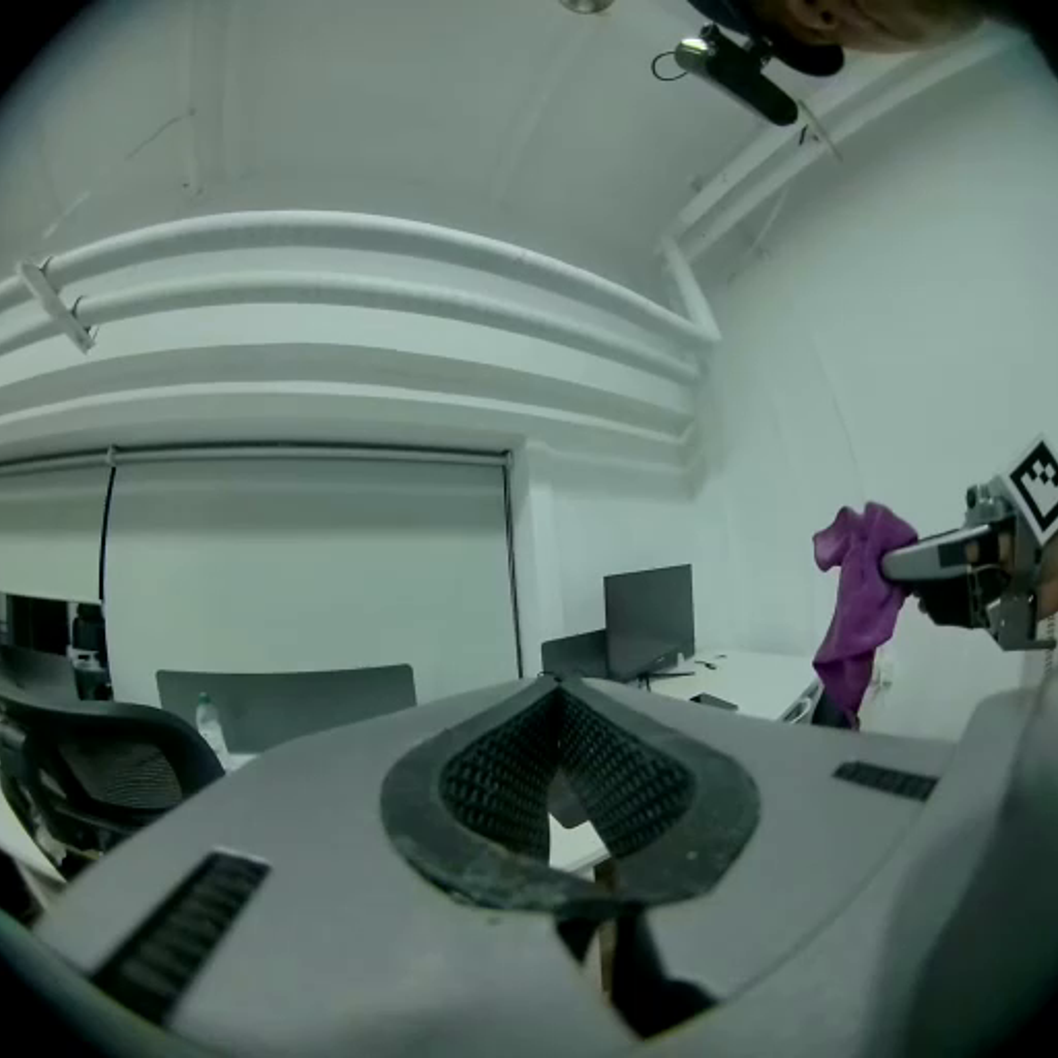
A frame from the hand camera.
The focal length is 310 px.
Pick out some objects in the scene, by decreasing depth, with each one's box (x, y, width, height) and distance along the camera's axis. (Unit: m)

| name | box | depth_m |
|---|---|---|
| black monitor | [603, 564, 91, 118] | 1.092 |
| black monitor | [541, 628, 69, 50] | 1.082 |

